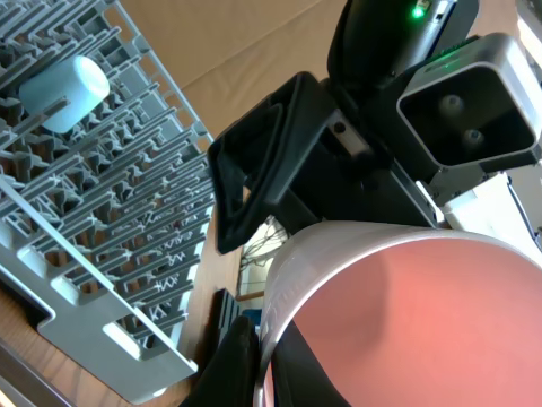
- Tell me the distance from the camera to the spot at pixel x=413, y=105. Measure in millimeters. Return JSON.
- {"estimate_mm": 163}
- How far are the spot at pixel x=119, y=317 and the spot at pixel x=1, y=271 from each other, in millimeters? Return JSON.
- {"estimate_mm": 111}
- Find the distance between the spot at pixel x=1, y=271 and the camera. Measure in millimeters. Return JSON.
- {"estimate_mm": 321}
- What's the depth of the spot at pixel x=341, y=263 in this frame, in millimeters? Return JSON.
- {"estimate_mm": 79}
